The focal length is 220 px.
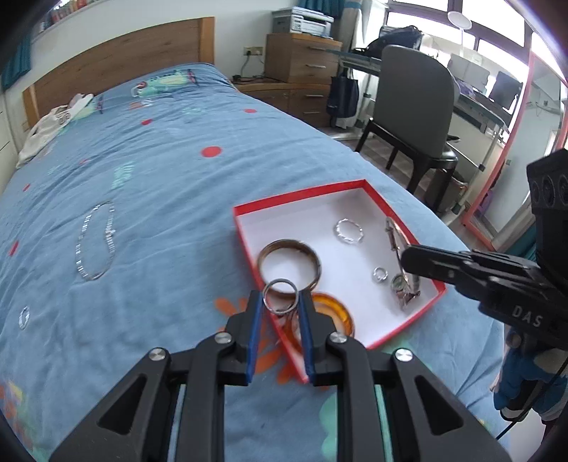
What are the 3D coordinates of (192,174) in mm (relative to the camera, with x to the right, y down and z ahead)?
(-158, -116, 354)

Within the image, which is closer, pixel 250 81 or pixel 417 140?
pixel 417 140

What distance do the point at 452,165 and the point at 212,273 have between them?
4.002ft

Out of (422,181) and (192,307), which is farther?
(422,181)

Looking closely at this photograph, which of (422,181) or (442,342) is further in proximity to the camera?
(422,181)

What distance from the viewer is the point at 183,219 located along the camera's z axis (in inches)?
11.18

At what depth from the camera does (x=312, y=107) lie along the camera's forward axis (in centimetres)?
155.0

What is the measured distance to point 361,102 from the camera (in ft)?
4.807

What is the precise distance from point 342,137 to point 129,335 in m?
1.874

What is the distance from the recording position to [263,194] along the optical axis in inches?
12.85

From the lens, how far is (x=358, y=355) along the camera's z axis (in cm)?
6.6

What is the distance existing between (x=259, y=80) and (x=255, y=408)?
181.4cm

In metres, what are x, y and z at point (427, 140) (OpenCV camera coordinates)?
(0.614, -0.415, 0.698)

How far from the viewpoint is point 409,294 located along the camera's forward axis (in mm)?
231

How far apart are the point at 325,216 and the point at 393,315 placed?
0.535ft

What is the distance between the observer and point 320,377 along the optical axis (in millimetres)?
66

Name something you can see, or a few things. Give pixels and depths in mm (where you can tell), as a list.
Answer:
- bed (160, 178): 345 mm
- red box (249, 245)

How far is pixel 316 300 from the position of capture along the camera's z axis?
0.729 ft
